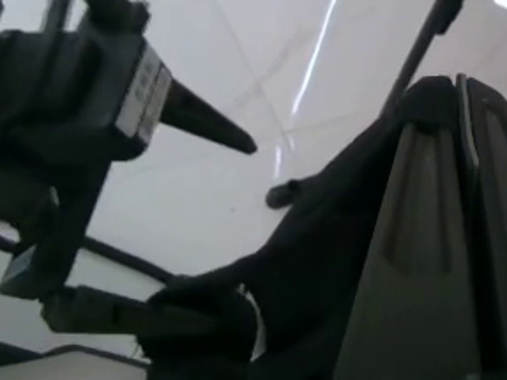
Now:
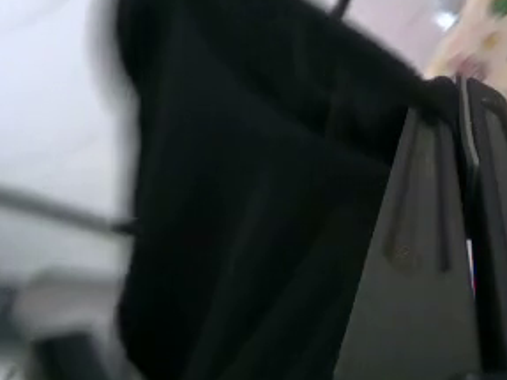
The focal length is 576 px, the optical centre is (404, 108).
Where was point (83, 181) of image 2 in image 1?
[130, 214]
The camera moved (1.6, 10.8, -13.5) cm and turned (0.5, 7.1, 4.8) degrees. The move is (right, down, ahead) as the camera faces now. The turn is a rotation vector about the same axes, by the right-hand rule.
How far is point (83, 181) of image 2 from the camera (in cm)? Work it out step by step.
Match in image 1: (130, 214)
Lens distortion: small
Without the rotation = (130, 214) rotated by (-0.5, -7.1, -4.8) degrees = (47, 254)
Disparity in y = 254 - 181 = 73 px
Pixels from centre = 254 - 108 = 146 px
Depth = (focal length * move down - pixels from centre * move ahead) / disparity = (576 * 10.8 - 146 * (-13.5)) / 73 = (6220.8 - (-1971)) / 73 = 8191.8 / 73 = 112.2 cm
